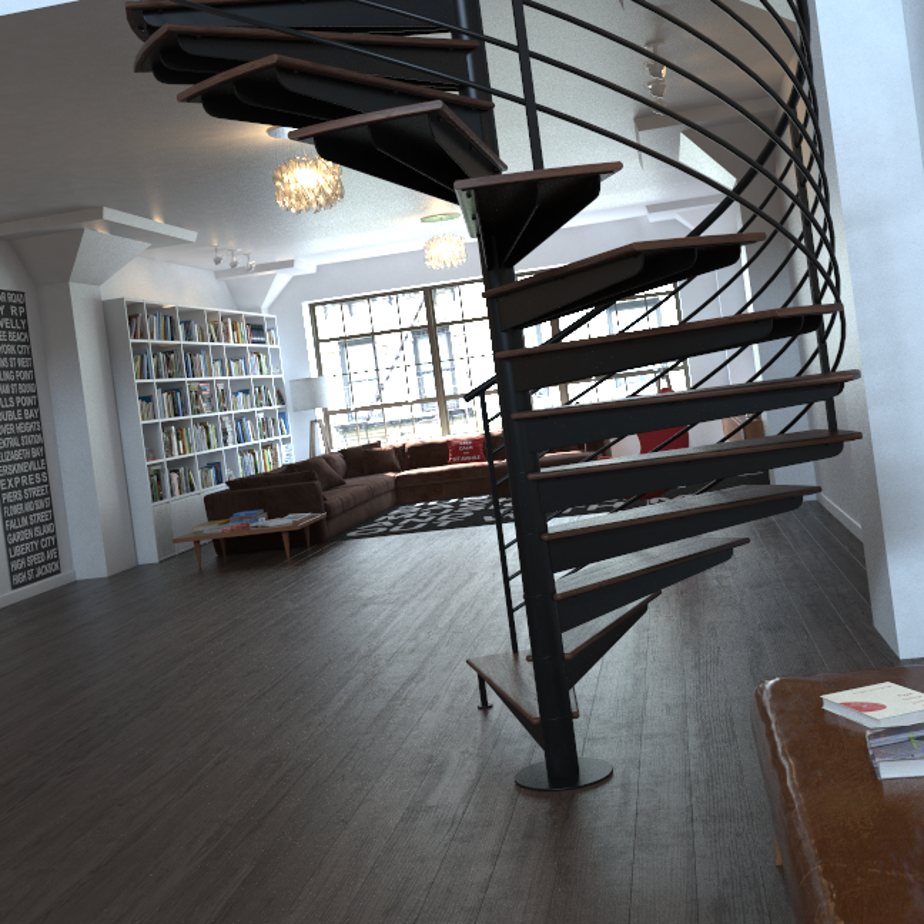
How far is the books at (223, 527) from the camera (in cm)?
1074.9
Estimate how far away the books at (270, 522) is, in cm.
1066.8
